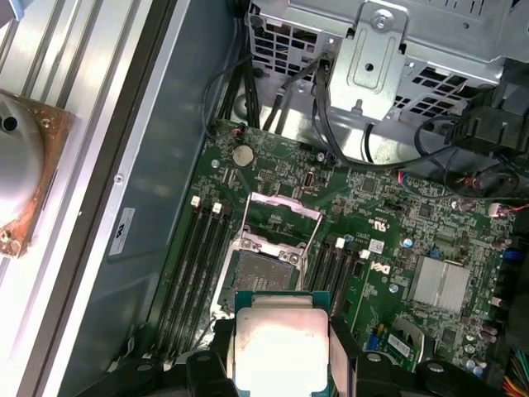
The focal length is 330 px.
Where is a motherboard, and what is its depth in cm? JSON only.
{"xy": [407, 262], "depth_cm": 30.6}
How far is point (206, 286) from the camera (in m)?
0.304
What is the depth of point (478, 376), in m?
0.295
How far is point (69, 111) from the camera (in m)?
0.339
